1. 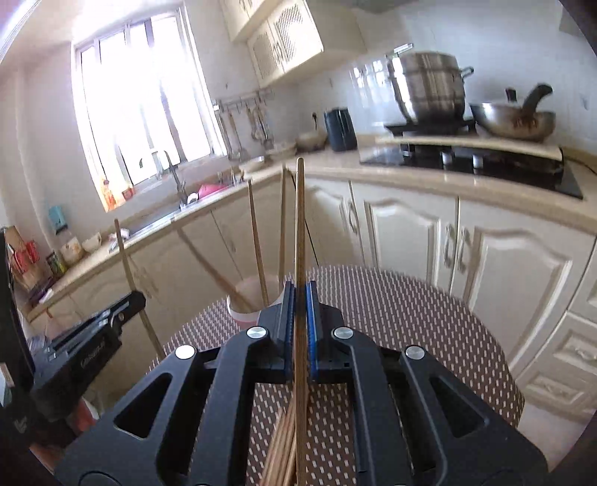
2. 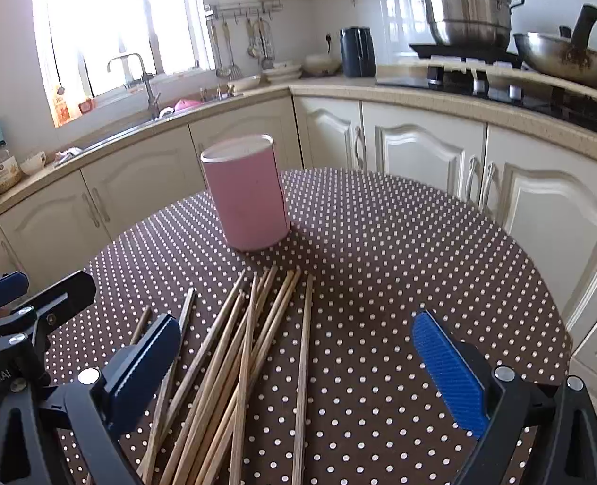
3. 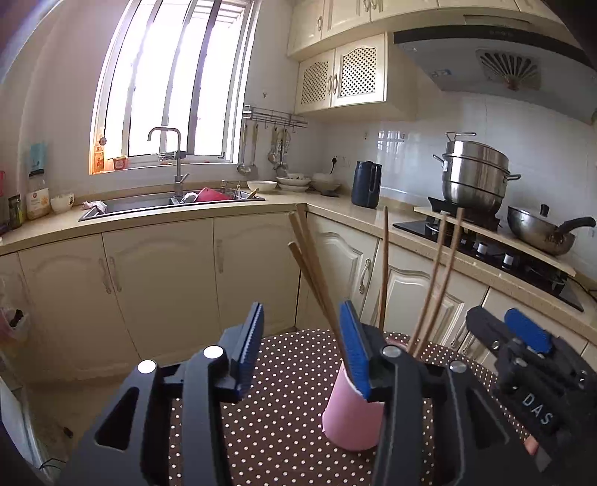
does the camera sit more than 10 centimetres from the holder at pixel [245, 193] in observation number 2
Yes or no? yes
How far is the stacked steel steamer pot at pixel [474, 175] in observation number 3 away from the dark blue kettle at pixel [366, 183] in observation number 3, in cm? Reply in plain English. Close to 55.3 centimetres.
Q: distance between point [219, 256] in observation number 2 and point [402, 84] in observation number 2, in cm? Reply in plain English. Roughly 73.0 centimetres.
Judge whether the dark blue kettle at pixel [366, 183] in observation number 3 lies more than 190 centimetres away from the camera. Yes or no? no
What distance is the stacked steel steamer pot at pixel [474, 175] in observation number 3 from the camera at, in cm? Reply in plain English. 60.5 centimetres, roughly.
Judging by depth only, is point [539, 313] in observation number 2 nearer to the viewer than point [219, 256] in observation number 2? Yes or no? yes
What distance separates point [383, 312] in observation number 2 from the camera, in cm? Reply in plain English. 23.2 centimetres, roughly.
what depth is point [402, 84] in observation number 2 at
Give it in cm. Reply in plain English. Its depth is about 72.0 centimetres.
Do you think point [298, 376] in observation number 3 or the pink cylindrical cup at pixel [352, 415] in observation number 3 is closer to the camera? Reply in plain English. It looks like the pink cylindrical cup at pixel [352, 415] in observation number 3 is nearer.
